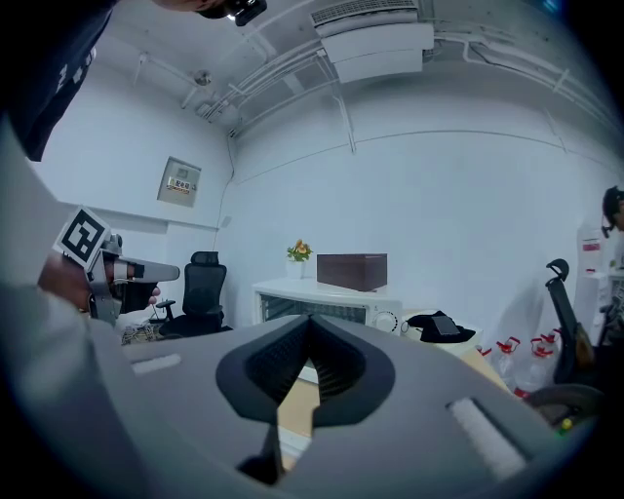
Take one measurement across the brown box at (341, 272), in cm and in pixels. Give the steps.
Real size ~ 22.0 cm
Endpoints: (317, 272), (386, 272)
Apparent size = 386 - 317 = 69 px
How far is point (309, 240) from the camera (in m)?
1.278
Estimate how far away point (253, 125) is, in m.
1.752
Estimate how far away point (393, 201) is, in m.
1.001
